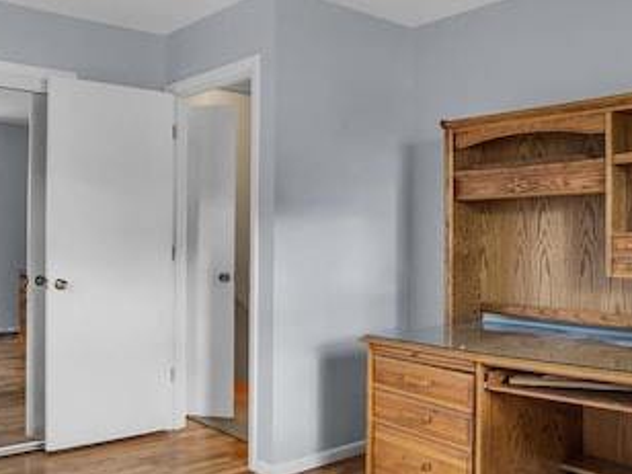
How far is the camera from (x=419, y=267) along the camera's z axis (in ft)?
12.9

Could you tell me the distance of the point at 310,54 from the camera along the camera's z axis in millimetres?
3455

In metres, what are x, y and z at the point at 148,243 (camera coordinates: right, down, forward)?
(-0.98, 0.04, 3.80)

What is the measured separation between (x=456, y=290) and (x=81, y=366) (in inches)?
79.7

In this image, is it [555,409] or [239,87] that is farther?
[239,87]

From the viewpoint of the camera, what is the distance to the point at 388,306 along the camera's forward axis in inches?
152

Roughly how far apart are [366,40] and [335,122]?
542mm

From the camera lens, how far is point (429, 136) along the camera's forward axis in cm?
391

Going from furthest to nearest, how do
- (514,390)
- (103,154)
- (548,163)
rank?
1. (103,154)
2. (548,163)
3. (514,390)

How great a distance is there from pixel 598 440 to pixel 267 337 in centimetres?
154

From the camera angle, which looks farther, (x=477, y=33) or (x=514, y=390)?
(x=477, y=33)

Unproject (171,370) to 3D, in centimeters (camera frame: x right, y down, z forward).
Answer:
(-88, 80, 392)

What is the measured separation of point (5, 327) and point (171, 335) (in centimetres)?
95

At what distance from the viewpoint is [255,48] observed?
3401 millimetres

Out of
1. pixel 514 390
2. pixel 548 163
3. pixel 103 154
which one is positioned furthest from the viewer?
pixel 103 154

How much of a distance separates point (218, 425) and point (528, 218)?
2186 mm

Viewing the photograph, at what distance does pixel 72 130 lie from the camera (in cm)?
349

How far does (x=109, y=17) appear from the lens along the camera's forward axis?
3678 millimetres

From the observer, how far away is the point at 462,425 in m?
2.63

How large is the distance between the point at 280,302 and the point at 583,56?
184 centimetres

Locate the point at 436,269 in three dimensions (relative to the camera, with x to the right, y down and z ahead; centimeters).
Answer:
(65, 18, 383)

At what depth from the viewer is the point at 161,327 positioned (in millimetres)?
3876
